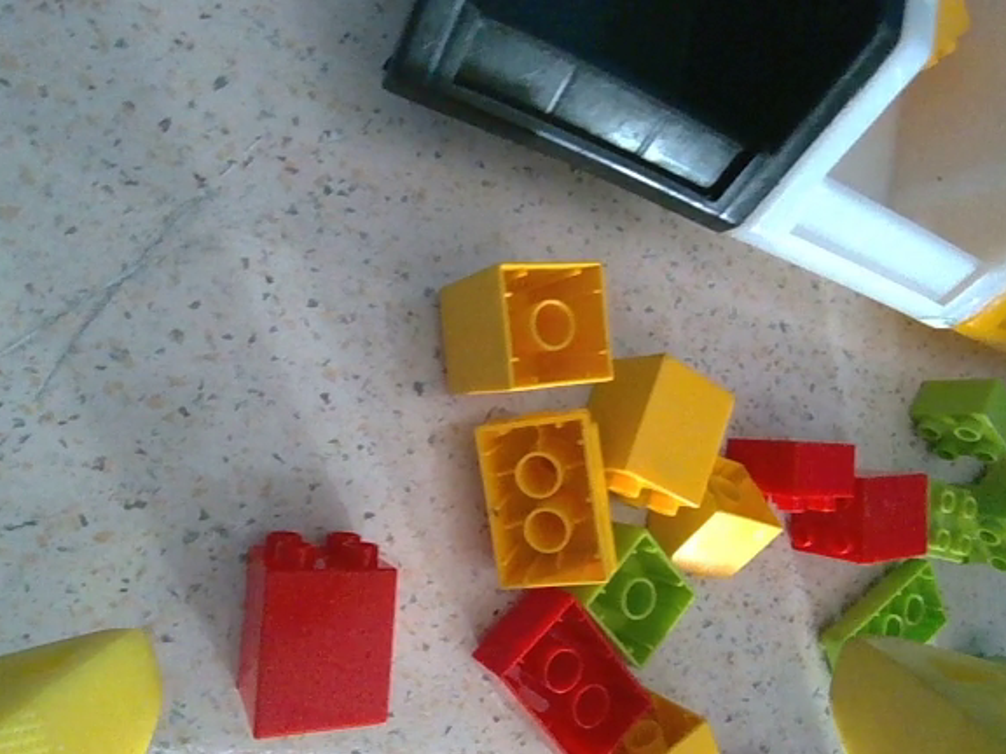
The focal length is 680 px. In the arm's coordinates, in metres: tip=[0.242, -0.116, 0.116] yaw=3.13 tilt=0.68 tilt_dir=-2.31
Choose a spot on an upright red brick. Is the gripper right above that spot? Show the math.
Upright red brick: pixel (318, 630)
Going straight down, the gripper lands at: (342, 567)
Offset right in the picture ≈ -0.006 m
Offset up in the picture ≈ -0.014 m
Picture right, in the arm's axes = (cos(yaw), sin(yaw)) = (cos(3.13), sin(3.13)) = (-1.000, 0.012)
Picture up, in the arm's axes = (-sin(yaw), cos(yaw)) = (-0.012, -1.000)
Move = offset right × picture right + offset up × picture up = -0.006 × (-1.000, 0.012) + (-0.014) × (-0.012, -1.000) = (0.006, 0.014) m
Target = tip + move = (0.242, -0.116) + (0.006, 0.014) = (0.248, -0.102) m
Length of the move = √(0.006² + 0.014²) = 0.015 m
Lined up (within 0.02 m)? 0.015 < 0.02, so yes
